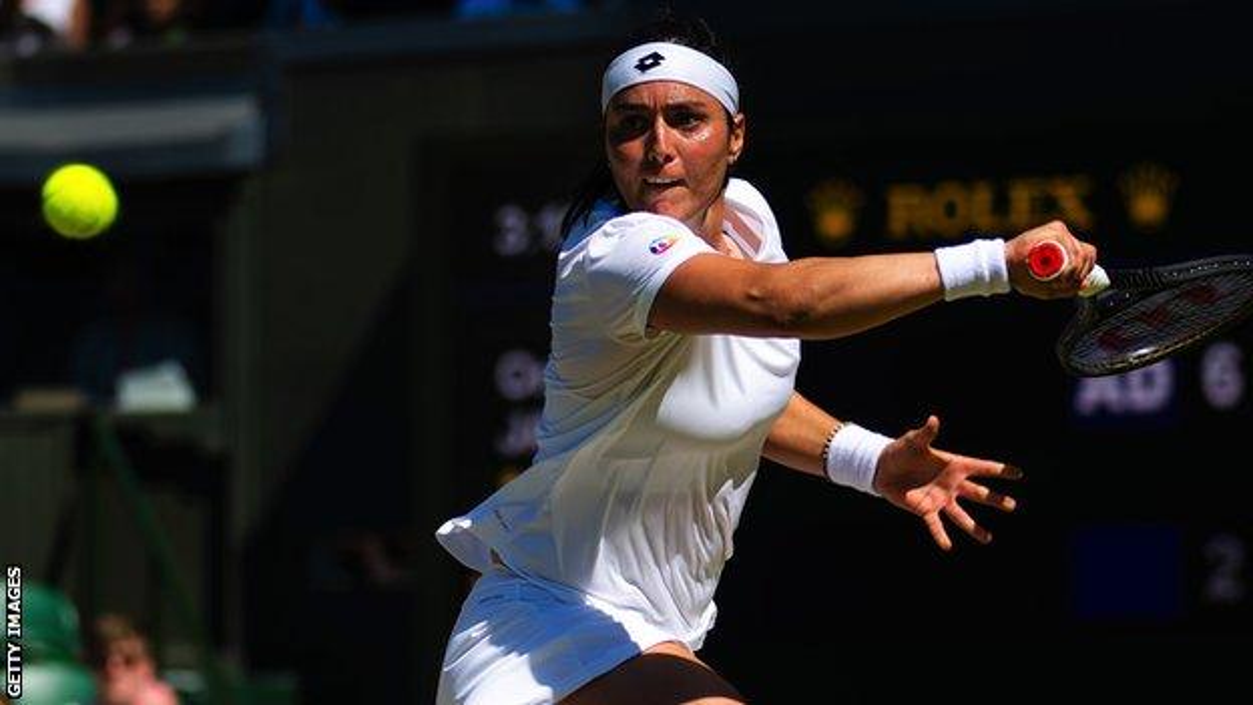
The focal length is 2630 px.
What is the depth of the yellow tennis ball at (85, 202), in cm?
671.1
